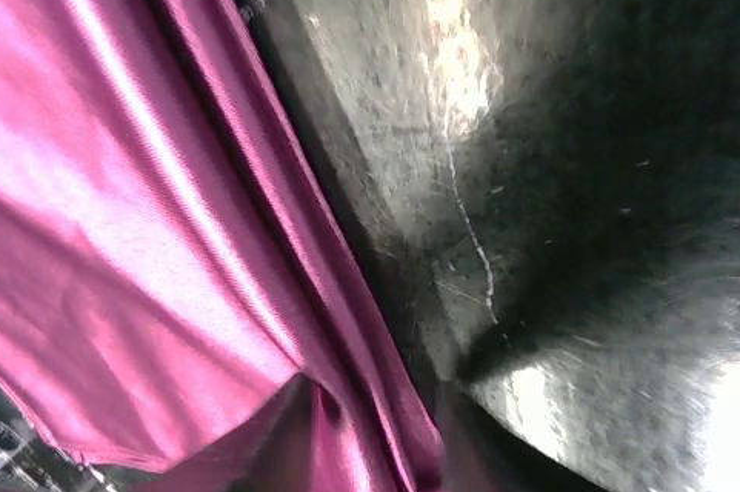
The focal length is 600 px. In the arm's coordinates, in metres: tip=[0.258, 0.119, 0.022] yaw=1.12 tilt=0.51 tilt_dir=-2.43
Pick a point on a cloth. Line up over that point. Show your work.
Cloth: at (114, 223)
Going straight down, the gripper lands at: (374, 390)
Error right in the picture ≈ -0.083 m
Error up in the picture ≈ 0.024 m
Picture right, in the arm's axes = (cos(yaw), sin(yaw)) = (cos(1.12), sin(1.12)) = (0.436, 0.900)
Picture up, in the arm's axes = (-sin(yaw), cos(yaw)) = (-0.900, 0.436)
Move = error right × picture right + error up × picture up = -0.083 × (0.436, 0.900) + 0.024 × (-0.900, 0.436) = (-0.058, -0.064) m
New position = tip + move = (0.258, 0.119) + (-0.058, -0.064) = (0.200, 0.055) m
Distance to move = √((-0.058)² + (-0.064)²) = 0.086 m
Lined up before the move (within 0.02 m)? 0.086 ≥ 0.02, so no
